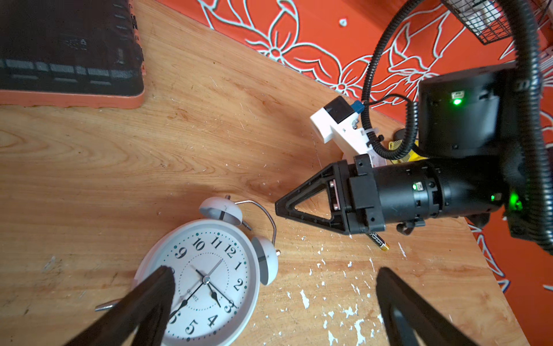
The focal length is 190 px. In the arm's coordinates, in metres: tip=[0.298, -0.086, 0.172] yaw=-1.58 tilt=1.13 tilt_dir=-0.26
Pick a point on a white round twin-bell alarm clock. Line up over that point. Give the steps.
White round twin-bell alarm clock: at (206, 281)
Spot straight below the gripper: (223, 291)
Gap right in the image ≈ -0.016 m
Gap up in the image ≈ 0.007 m
Image right, in the arm's axes = (cos(yaw), sin(yaw)) = (cos(-1.58), sin(-1.58)) = (-0.009, -1.000)
Image up, in the arm's axes = (-sin(yaw), cos(yaw)) = (1.000, -0.009)
Move = gap right · image right + gap up · image up = -0.016 · (-0.009, -1.000) + 0.007 · (1.000, -0.009) = (0.007, 0.016) m
Target = tip + move = (0.298, -0.086) + (0.007, 0.016) = (0.305, -0.070) m
Distance to move = √(0.007² + 0.016²) = 0.017 m
Lined up before the move (within 0.02 m)? 0.017 < 0.02, so yes
